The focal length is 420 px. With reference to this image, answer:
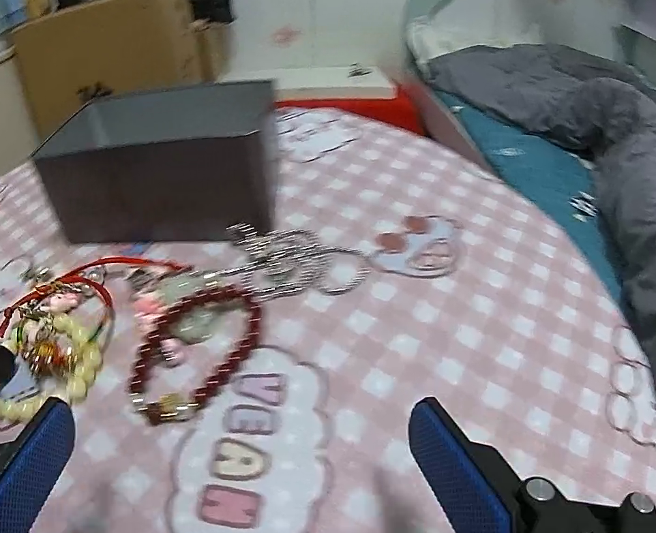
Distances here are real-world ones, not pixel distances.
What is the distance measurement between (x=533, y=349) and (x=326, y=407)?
0.107 meters

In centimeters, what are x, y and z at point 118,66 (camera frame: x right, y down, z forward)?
(-50.5, -52.2, 88.9)

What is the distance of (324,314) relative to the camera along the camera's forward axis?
20.3 centimetres

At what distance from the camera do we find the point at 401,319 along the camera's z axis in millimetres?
202

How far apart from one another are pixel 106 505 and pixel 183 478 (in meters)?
0.033

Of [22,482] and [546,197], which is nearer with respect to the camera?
[22,482]

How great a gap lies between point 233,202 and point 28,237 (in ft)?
0.535

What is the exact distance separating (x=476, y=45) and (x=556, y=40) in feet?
1.721

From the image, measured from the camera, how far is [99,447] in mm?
142

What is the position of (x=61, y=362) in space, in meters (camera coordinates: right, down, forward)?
(-0.123, 0.045, 0.165)

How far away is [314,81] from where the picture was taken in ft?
4.743

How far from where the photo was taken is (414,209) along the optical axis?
269 mm

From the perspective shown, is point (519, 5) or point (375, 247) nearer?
point (375, 247)

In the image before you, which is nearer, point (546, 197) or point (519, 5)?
point (546, 197)

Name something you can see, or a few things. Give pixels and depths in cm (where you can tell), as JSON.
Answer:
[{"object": "grey quilt", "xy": [651, 223]}, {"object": "pale yellow-green bead bracelet", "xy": [85, 359]}, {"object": "open grey box", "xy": [167, 182], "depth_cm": 21.4}, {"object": "silver chain", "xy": [296, 264]}, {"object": "dark red bead bracelet", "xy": [249, 318]}]

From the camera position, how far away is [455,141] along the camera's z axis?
1196 mm

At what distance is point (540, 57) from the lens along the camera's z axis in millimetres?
1245

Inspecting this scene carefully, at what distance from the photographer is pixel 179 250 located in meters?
0.236
